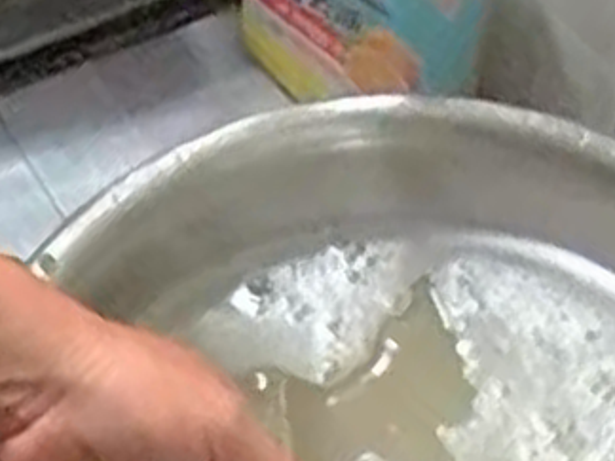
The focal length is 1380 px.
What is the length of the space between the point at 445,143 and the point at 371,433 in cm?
17.2

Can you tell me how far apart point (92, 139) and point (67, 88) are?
0.05 meters

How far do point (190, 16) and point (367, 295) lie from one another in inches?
12.94

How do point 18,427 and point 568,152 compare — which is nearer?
point 18,427

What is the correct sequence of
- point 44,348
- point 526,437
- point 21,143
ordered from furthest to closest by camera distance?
1. point 21,143
2. point 526,437
3. point 44,348

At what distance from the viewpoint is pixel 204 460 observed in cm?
51.5

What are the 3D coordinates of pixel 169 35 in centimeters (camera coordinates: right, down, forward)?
(-10.2, -14.4, 101.0)

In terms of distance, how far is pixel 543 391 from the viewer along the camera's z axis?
0.74 m

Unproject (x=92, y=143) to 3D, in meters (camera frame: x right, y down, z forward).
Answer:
(-0.149, -0.061, 0.954)

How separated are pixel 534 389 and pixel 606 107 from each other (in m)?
0.18

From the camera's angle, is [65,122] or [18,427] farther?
[65,122]

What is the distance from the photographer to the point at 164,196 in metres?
0.79

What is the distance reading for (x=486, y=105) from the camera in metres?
0.77

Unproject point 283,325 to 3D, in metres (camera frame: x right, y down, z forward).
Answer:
(-0.013, 0.052, 0.768)

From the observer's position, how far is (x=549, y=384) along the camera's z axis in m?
0.74

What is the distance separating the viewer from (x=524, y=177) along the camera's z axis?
790 millimetres

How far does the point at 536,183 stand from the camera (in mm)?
791

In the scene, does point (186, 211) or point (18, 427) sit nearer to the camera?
point (18, 427)

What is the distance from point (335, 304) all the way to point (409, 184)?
81 millimetres

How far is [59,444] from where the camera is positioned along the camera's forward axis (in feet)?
1.67

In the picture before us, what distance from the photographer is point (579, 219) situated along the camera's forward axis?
78.7cm

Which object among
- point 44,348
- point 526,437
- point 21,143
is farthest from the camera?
point 21,143

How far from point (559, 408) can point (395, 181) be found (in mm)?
158
